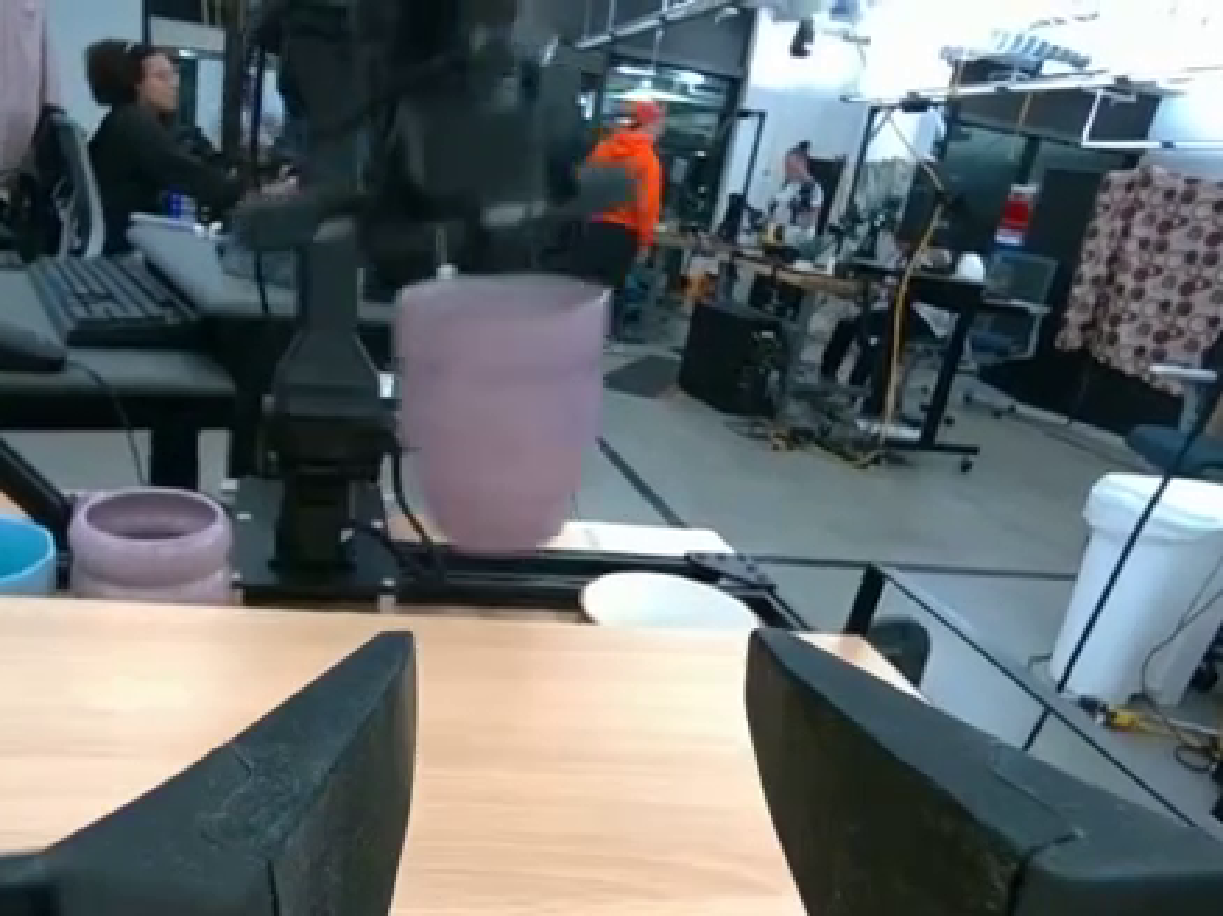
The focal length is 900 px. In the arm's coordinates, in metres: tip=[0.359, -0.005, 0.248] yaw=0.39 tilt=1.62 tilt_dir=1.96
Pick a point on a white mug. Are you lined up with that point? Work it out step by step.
White mug: pixel (668, 593)
Spot straight below the gripper: below the picture
Offset right in the picture ≈ 0.097 m
Offset up in the picture ≈ 0.342 m
Picture right, in the arm's axes = (cos(yaw), sin(yaw)) = (cos(0.39), sin(0.39)) = (0.925, 0.380)
Picture up, in the arm's axes = (-sin(yaw), cos(yaw)) = (-0.380, 0.925)
Move = offset right × picture right + offset up × picture up = 0.097 × (0.925, 0.380) + 0.342 × (-0.380, 0.925) = (-0.040, 0.353) m
New position = tip + move = (0.359, -0.005) + (-0.040, 0.353) = (0.319, 0.348) m
Length of the move = √((-0.040)² + 0.353²) = 0.355 m
Lined up (within 0.02 m)? 0.355 ≥ 0.02, so no
